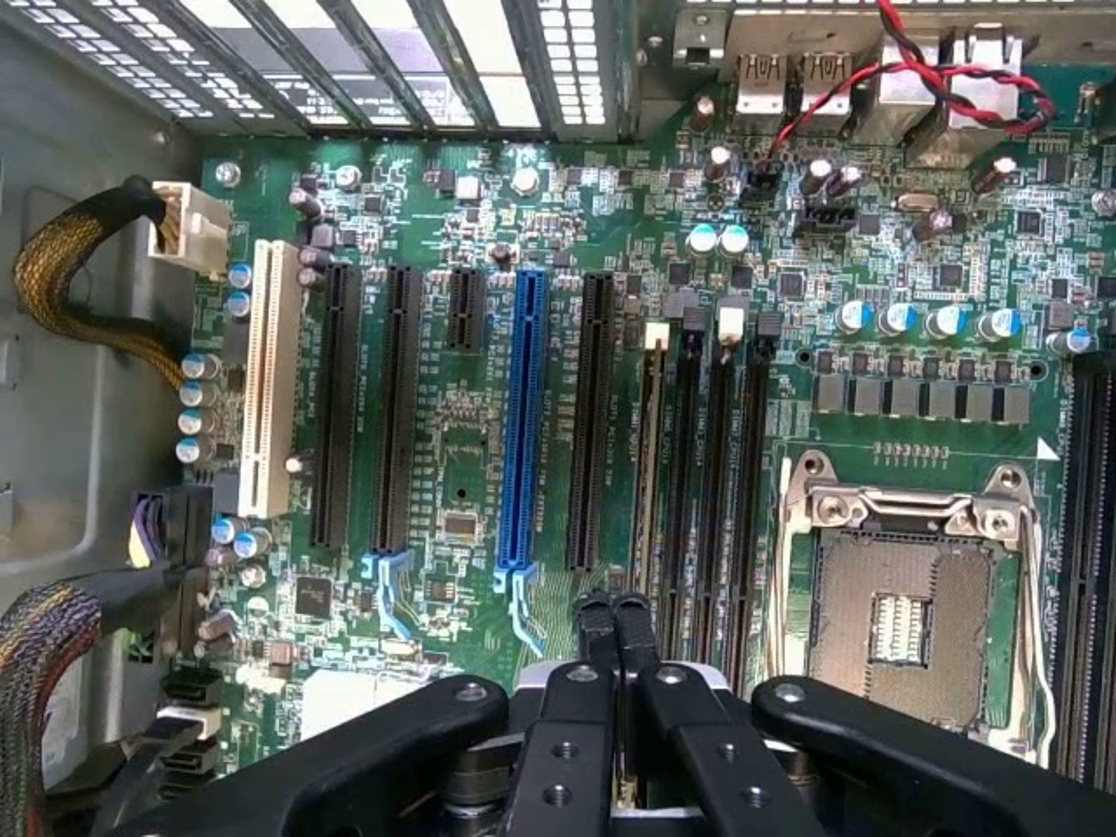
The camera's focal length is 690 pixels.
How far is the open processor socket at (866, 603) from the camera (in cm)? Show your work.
Physical span: about 7.6 cm
Edges: (770, 597), (1040, 614)
Span in the image = sqrt((1040 - 770)^2 + (614 - 597)^2) = 271 px
Distance = focal length * physical span / span in the image = 690 * 7.6 / 271 = 19.4 cm
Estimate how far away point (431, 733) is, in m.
0.092
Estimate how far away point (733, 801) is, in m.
0.073
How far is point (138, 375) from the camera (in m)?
0.217
